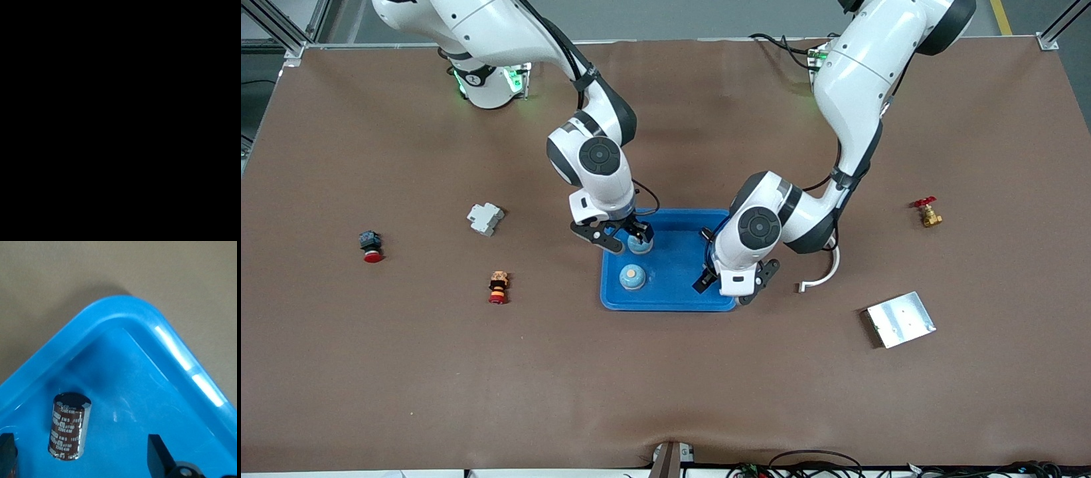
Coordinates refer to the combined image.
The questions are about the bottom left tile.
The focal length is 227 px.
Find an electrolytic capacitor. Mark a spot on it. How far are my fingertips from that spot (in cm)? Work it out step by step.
Where the fingertips would meet: pixel (81, 446), depth ≈ 16.4 cm
Electrolytic capacitor: pixel (68, 426), depth ≈ 16.5 cm
Forward = object depth - fingertip depth = 16.5 - 16.4 = 0.1 cm
Right of the fingertips ≈ -0.9 cm
Down from the fingertips ≈ -1.4 cm
Straight-line distance = sqrt(forward^2 + right^2 + down^2) = sqrt(0.1^2 + (-0.9)^2 + (-1.4)^2) = 1.7 cm
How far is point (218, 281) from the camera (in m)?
0.168
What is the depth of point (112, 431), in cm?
20.2
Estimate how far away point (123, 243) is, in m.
0.159
